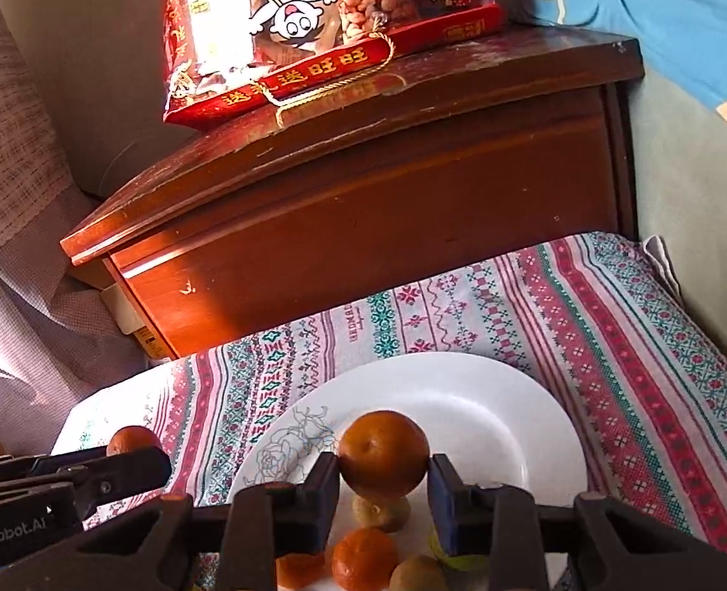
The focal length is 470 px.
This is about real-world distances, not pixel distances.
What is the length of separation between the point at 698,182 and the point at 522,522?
26.4cm

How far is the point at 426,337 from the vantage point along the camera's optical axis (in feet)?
1.111

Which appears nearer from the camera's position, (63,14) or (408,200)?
(408,200)

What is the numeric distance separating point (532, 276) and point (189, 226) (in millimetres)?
275

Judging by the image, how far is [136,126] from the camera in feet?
2.367

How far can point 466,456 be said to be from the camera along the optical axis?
9.54 inches

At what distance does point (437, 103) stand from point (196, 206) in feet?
0.625

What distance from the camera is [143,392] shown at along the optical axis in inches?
16.01

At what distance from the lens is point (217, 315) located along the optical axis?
0.414 meters

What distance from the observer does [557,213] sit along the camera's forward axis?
0.347 meters

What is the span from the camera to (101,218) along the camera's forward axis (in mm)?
348

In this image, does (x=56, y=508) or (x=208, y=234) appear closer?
(x=56, y=508)

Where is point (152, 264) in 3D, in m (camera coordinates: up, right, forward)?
(0.031, -0.186, 0.391)

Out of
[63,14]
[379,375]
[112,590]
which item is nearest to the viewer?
[112,590]

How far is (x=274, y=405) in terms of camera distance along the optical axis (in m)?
0.332

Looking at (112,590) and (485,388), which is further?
(485,388)

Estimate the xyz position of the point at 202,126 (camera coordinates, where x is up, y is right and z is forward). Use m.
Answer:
(0.221, -0.205, 0.557)

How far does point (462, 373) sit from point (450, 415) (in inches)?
1.12

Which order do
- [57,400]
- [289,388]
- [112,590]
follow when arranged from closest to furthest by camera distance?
1. [112,590]
2. [289,388]
3. [57,400]

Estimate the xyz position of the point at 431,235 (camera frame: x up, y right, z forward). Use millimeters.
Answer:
(47, 52, 364)

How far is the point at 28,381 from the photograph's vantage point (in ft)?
1.724

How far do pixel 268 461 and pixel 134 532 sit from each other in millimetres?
218

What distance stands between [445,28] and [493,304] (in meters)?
0.303
